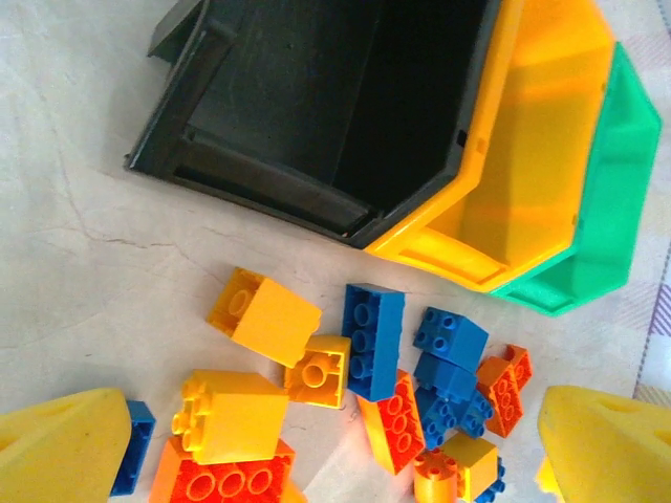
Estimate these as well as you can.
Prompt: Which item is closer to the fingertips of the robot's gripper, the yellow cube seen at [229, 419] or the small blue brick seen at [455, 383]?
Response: yellow cube

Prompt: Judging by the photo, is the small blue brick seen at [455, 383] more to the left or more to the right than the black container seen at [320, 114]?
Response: right

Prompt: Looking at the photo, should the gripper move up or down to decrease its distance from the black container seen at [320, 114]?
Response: up

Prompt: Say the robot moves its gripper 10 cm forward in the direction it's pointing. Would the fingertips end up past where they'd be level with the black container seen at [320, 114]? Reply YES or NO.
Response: NO

